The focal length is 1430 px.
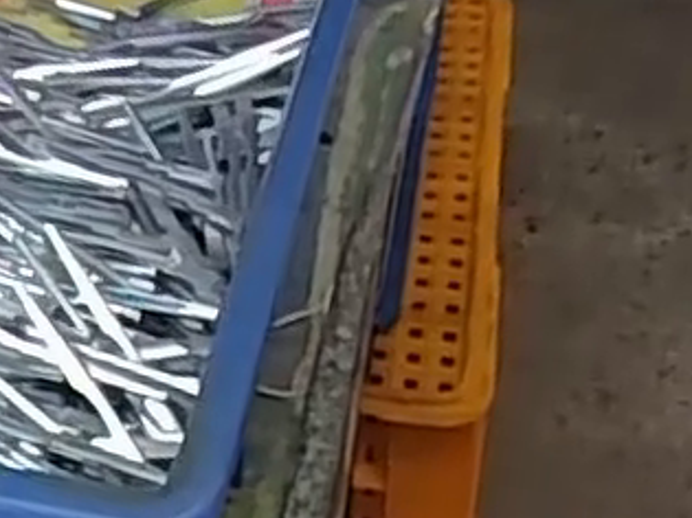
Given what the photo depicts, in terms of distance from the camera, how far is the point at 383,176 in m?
0.567

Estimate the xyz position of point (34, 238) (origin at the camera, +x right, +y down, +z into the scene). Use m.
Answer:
(-0.112, -0.007, 0.508)

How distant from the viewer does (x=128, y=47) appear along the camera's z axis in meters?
0.626

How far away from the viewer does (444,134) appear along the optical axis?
1.041 metres

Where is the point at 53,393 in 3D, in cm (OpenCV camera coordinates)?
(-9.4, 4.4, 45.3)

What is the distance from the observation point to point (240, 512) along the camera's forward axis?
18.18 inches

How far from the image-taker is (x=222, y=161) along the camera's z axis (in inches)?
22.31

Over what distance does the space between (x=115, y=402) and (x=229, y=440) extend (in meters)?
0.075

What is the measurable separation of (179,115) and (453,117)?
1.647ft

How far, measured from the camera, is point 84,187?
1.747 feet

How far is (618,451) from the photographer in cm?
116.7

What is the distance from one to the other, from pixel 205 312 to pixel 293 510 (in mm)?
76

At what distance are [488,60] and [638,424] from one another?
12.29 inches

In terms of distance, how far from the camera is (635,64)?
148.5 centimetres

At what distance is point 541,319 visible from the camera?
52.03 inches

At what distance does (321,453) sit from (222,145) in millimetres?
155

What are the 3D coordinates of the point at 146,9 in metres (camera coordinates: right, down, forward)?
(-0.091, -0.115, 0.649)
